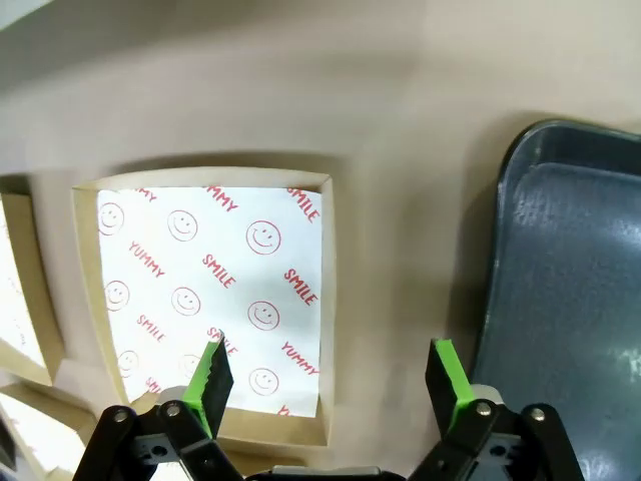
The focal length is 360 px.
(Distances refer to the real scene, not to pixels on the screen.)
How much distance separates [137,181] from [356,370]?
0.507 ft

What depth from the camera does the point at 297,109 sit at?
0.514 feet

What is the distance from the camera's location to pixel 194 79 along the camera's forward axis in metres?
0.156

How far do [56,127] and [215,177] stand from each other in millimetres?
117

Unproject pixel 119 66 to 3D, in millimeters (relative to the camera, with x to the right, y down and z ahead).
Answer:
(-110, -97, 156)

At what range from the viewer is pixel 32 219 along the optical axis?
0.189 metres

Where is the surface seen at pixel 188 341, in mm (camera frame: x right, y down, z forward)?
(-80, 54, 199)

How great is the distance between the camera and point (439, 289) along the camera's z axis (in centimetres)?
17.6

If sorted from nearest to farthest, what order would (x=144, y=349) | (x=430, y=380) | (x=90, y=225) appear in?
1. (x=430, y=380)
2. (x=90, y=225)
3. (x=144, y=349)

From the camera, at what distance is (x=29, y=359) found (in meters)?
0.220

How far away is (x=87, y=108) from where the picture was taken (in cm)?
16.4

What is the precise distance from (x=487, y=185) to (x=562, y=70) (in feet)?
0.241

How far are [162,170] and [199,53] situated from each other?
2.39 inches

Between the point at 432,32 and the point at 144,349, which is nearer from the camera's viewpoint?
the point at 432,32

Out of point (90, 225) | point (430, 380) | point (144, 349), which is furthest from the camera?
point (144, 349)

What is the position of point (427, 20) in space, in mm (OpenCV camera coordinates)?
(46, -104, 138)

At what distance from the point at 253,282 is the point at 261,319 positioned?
2.2cm

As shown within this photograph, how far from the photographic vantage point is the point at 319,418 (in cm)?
20.6

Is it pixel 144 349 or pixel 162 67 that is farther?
pixel 144 349

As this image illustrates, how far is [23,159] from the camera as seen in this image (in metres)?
0.177

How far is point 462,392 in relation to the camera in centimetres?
9.7

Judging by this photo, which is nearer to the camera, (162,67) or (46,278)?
(162,67)

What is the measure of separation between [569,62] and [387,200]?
0.394 ft
